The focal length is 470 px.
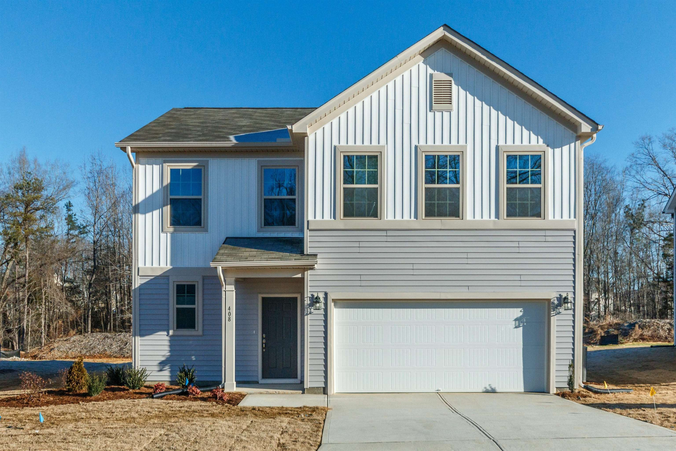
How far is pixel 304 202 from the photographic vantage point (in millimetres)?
10180

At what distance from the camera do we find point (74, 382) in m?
9.94

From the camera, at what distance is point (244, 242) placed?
10.9 m

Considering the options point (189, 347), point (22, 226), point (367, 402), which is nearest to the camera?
point (367, 402)

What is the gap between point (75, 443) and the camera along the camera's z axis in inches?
257

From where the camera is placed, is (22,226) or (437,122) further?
(22,226)

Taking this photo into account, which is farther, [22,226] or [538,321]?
[22,226]

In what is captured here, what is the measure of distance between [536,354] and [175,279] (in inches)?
329

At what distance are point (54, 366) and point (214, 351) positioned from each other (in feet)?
28.5

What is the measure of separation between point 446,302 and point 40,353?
67.4 feet

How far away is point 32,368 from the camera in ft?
50.3

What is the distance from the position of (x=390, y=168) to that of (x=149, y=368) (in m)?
7.23

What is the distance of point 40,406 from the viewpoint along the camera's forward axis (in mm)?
8852

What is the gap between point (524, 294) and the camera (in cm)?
1017

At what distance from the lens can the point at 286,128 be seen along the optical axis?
12.3m

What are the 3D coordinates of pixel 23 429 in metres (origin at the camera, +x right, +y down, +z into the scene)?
(-4.81, 3.12, 7.24)

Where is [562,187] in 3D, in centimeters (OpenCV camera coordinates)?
(488, -82, 1027)

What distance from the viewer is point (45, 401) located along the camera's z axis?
30.4ft

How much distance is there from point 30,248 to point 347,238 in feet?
77.3

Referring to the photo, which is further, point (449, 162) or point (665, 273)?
point (665, 273)

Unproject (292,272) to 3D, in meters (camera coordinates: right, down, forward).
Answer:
(-0.97, 1.00, 10.16)

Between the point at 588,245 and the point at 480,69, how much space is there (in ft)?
82.3

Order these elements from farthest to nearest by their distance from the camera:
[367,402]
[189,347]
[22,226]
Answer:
[22,226], [189,347], [367,402]
